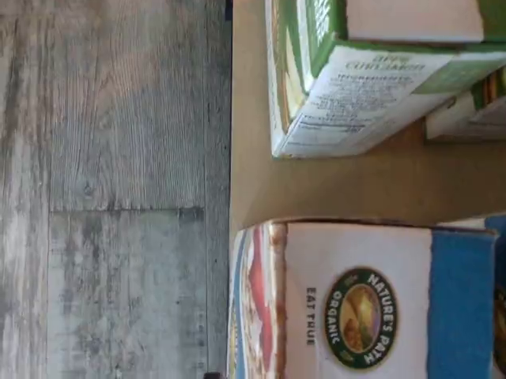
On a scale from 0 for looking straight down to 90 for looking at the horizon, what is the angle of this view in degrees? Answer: 7
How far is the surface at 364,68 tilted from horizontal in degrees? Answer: 89
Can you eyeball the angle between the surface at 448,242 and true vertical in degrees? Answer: 87
